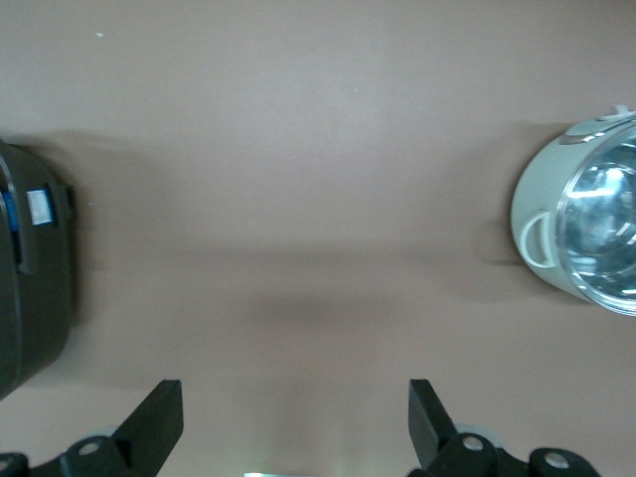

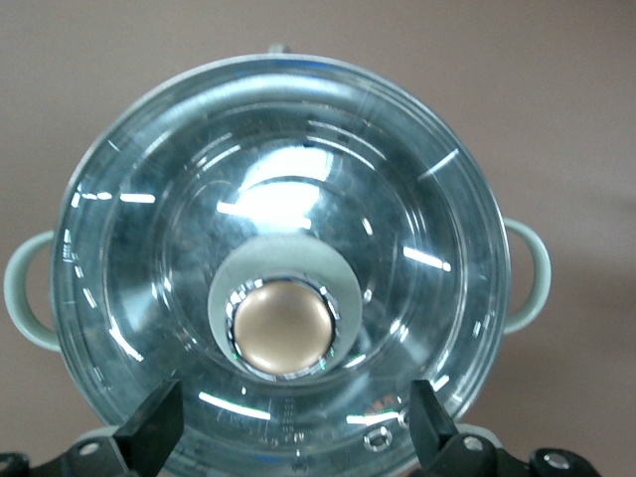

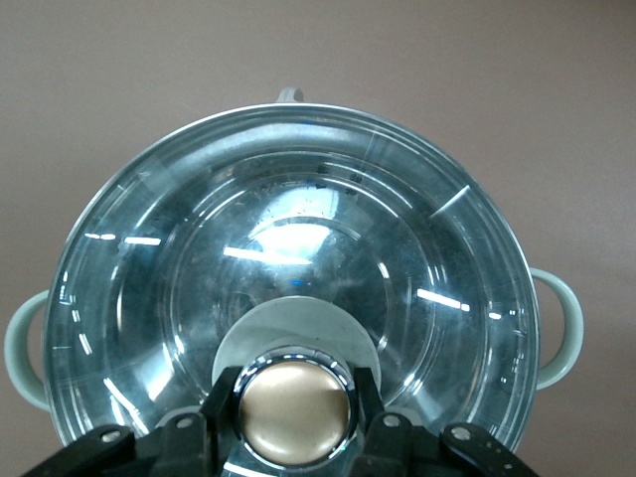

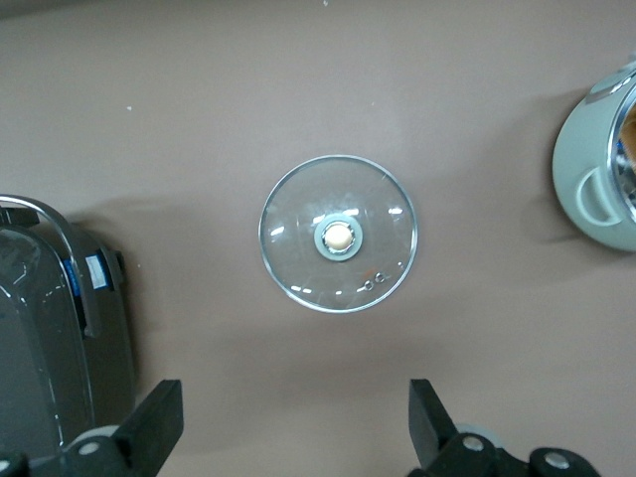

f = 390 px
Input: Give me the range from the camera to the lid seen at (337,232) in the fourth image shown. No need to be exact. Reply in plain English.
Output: From the lens, the lid seen at (337,232) in the fourth image shown is about 53cm away.
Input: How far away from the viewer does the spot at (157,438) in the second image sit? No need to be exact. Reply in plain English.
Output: The camera is separated from the spot at (157,438) in the second image by 13cm.
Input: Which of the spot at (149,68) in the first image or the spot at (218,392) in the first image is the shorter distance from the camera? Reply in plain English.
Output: When the spot at (149,68) in the first image and the spot at (218,392) in the first image are compared by distance to the camera, the closer is the spot at (149,68) in the first image.
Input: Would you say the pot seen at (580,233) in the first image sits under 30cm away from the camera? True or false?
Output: false
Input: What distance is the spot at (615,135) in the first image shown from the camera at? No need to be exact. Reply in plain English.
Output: The spot at (615,135) in the first image shown is at a depth of 44cm.
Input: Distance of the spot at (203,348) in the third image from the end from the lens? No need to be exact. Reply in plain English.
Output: Along the camera's viewing axis, the spot at (203,348) in the third image from the end is 26cm out.
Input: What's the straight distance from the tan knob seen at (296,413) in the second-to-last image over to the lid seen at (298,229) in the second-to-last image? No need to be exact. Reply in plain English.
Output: Measured in 3D, the distance from the tan knob seen at (296,413) in the second-to-last image to the lid seen at (298,229) in the second-to-last image is 12cm.
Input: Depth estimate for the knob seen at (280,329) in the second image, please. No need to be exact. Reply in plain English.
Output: Along the camera's viewing axis, the knob seen at (280,329) in the second image is 15cm out.
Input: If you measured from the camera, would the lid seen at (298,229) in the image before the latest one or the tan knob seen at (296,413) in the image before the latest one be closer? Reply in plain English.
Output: Of the lid seen at (298,229) in the image before the latest one and the tan knob seen at (296,413) in the image before the latest one, the shallower in depth is the tan knob.
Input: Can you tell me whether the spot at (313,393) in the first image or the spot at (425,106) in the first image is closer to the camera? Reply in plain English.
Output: Of the spot at (313,393) in the first image and the spot at (425,106) in the first image, the camera is closer to the spot at (425,106) in the first image.
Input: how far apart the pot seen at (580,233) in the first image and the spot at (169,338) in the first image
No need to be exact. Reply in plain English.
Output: From the pot seen at (580,233) in the first image to the spot at (169,338) in the first image it is 66cm.
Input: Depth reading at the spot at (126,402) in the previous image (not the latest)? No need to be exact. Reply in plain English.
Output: Seen from the camera, the spot at (126,402) in the previous image (not the latest) lies at a depth of 21cm.
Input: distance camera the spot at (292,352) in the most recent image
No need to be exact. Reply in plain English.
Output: Looking through the camera, the spot at (292,352) in the most recent image is about 61cm away.
